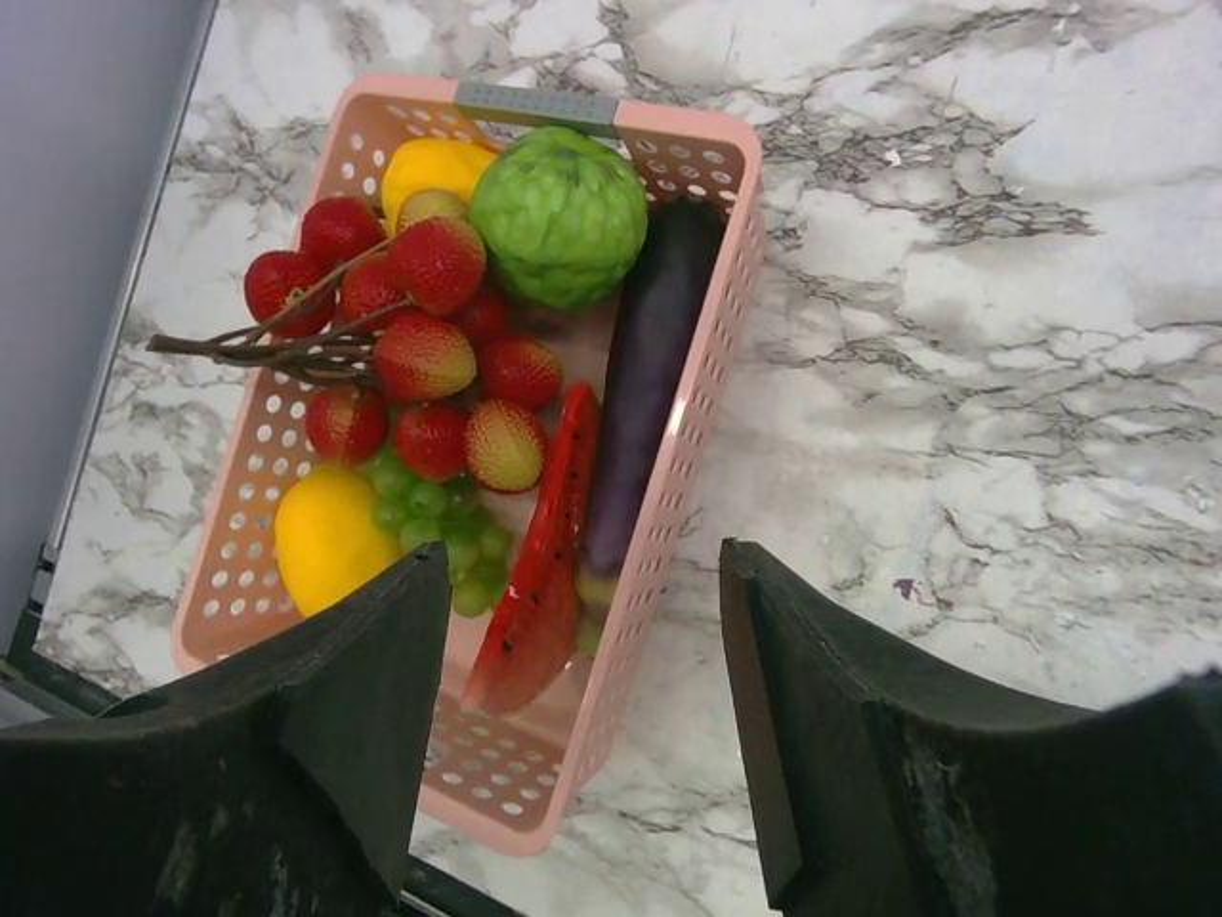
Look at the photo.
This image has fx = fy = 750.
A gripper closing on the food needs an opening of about 39 mm.
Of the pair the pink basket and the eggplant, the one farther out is the eggplant.
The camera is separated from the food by 292 mm.
